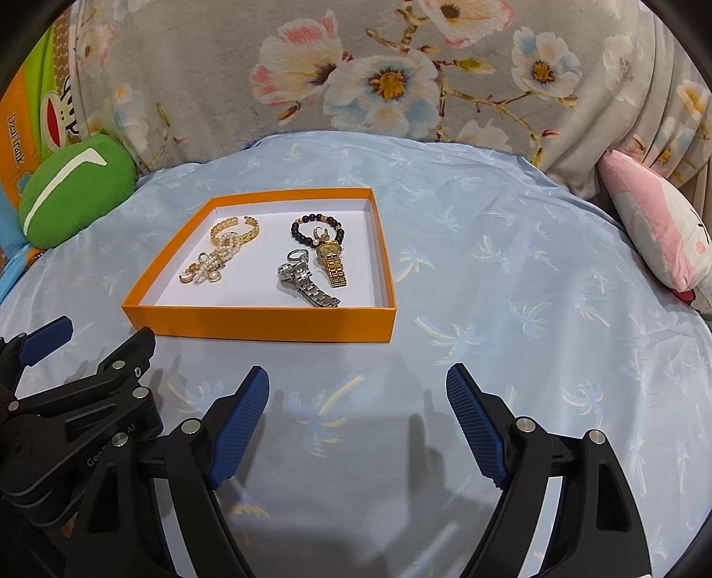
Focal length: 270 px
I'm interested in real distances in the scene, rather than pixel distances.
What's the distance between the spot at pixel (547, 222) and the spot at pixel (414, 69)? 13.8 inches
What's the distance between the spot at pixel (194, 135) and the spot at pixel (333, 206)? 16.5 inches
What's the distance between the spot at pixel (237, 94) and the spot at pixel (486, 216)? 19.7 inches
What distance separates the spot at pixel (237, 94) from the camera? 15.3 inches
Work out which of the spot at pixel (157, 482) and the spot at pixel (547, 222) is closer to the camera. The spot at pixel (157, 482)
